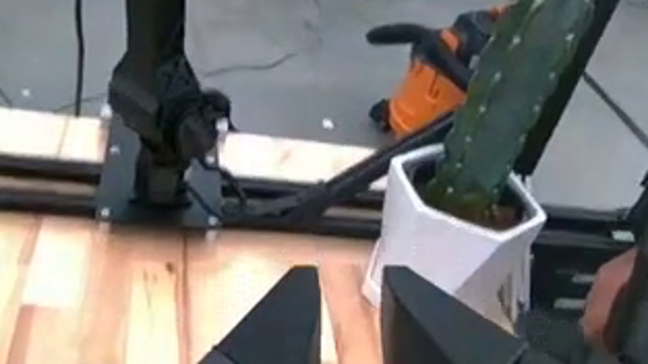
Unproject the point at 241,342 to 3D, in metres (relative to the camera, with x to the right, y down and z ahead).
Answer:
(-0.010, 0.018, 0.076)

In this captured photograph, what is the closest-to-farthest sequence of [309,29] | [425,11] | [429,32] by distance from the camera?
[429,32] → [309,29] → [425,11]

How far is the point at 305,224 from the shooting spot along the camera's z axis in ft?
2.377

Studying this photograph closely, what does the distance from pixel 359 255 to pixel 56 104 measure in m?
1.867

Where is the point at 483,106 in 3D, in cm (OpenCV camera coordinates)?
(12.8, -6.1, 55.0)

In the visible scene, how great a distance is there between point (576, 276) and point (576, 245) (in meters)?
0.041

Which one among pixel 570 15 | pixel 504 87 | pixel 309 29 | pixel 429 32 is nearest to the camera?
pixel 570 15

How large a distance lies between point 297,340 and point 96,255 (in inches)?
23.53

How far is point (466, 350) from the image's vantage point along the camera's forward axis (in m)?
0.074

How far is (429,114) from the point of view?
2.310m

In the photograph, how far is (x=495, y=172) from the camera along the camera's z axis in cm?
58.3

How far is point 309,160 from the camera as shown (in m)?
0.843

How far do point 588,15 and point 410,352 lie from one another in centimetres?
47.5

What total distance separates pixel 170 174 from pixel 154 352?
0.187m

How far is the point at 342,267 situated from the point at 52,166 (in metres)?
0.322

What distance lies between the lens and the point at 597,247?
814 mm

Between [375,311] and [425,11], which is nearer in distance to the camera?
[375,311]

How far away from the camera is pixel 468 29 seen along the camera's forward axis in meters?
2.238

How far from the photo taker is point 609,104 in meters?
3.472

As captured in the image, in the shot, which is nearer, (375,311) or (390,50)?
(375,311)

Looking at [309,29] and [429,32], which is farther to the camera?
[309,29]

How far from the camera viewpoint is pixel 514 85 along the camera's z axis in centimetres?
52.7

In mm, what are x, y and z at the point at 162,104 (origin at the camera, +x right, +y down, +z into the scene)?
(-145, -70, 595)
